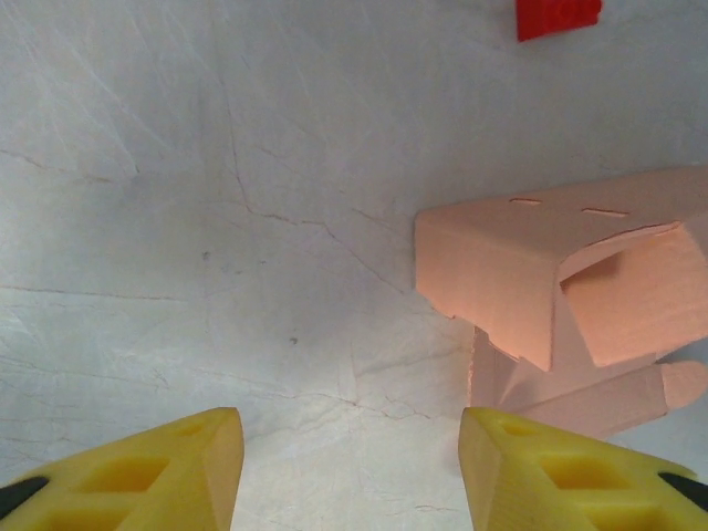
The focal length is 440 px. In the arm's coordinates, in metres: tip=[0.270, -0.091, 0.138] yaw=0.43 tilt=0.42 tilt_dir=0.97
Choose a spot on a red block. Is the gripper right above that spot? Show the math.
Red block: pixel (539, 17)
Spot straight below the gripper: (256, 282)
Offset right in the image ~ 0.133 m
Offset up in the image ~ 0.120 m
Image right, in the arm's axes = (cos(yaw), sin(yaw)) = (cos(0.43), sin(0.43)) = (0.909, 0.417)
Image up, in the arm's axes = (-sin(yaw), cos(yaw)) = (-0.417, 0.909)
Move = offset right * image right + offset up * image up = 0.133 * (0.909, 0.417) + 0.120 * (-0.417, 0.909) = (0.071, 0.165) m
Target = tip + move = (0.270, -0.091) + (0.071, 0.165) = (0.341, 0.074) m
Distance to move = sqrt(0.071**2 + 0.165**2) = 0.180 m
Lined up (within 0.02 m)? 0.180 >= 0.02, so no
